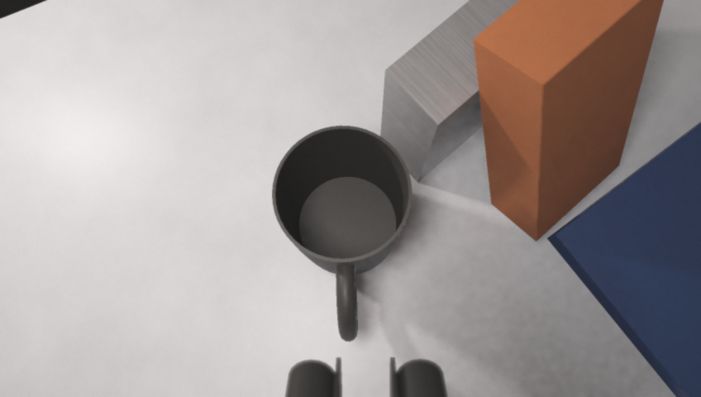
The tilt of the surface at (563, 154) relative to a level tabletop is 70 degrees.
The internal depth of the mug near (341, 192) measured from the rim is 9.1 cm.
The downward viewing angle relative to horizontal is 77 degrees.
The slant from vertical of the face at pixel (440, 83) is 90 degrees.
